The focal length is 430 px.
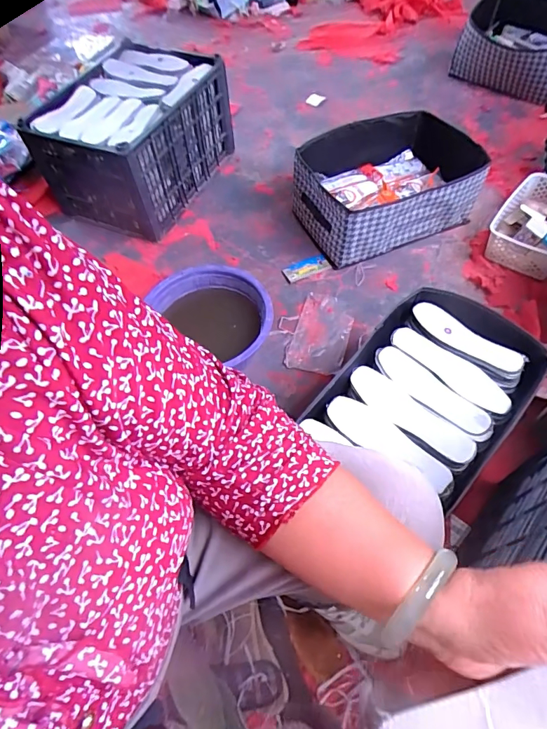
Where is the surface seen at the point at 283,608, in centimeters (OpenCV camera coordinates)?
(1.7, 41.2, 72.7)

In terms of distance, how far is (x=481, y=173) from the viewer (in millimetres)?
1038

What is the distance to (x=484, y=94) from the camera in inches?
60.69

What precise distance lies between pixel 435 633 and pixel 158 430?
213 millimetres

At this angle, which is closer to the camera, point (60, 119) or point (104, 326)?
point (104, 326)

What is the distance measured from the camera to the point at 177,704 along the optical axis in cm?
67.5

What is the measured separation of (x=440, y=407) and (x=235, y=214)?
2.886ft

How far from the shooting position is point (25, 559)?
0.703 feet

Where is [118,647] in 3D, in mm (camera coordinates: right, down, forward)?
(-95, 174, 263)

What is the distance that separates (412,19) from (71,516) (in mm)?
2549

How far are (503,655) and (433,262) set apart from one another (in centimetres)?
104.6

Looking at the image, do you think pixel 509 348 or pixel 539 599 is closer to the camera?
pixel 539 599

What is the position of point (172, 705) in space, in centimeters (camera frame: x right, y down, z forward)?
(-15.8, 53.6, 67.5)

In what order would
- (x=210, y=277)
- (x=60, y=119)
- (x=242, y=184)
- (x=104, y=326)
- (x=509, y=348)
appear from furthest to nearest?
(x=242, y=184), (x=60, y=119), (x=210, y=277), (x=509, y=348), (x=104, y=326)

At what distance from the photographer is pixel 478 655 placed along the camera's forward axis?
0.252 metres

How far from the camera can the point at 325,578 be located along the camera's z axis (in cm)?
30.1

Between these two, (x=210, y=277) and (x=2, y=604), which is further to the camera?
(x=210, y=277)

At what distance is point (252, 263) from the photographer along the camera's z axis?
3.913ft

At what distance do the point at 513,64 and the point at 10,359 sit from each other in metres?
1.812

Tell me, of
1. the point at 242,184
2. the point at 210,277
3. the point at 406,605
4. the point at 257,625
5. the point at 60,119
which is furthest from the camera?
the point at 242,184

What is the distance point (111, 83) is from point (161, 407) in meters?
1.439

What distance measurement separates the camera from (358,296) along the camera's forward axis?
3.582ft

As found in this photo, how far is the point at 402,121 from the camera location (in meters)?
1.222
